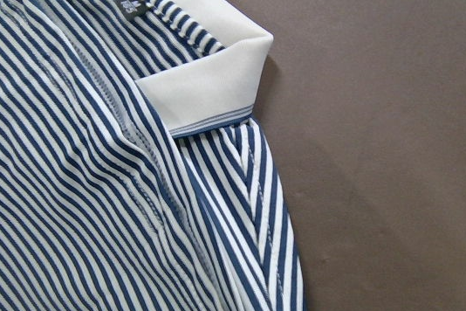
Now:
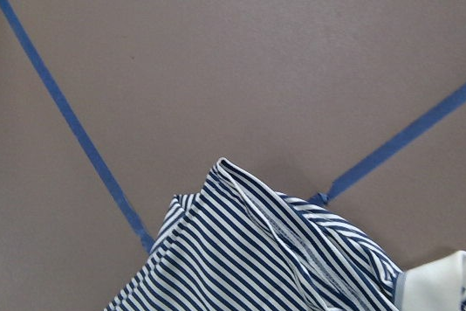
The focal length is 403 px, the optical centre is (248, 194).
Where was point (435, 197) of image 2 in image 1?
out of view
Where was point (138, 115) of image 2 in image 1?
out of view
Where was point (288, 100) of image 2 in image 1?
out of view
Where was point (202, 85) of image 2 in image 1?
out of view
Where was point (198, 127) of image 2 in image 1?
out of view
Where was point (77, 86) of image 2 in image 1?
out of view
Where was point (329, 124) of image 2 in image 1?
out of view
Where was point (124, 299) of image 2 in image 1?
out of view
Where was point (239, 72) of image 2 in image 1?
out of view
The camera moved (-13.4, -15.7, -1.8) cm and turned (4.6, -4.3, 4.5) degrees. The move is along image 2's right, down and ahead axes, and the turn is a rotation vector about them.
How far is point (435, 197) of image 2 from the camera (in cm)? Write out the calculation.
Match in image 1: out of view, so can't triangulate
Estimated depth ≈ 26.1 cm
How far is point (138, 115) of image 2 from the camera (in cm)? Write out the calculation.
Match in image 1: out of view, so can't triangulate
Estimated depth ≈ 32.6 cm
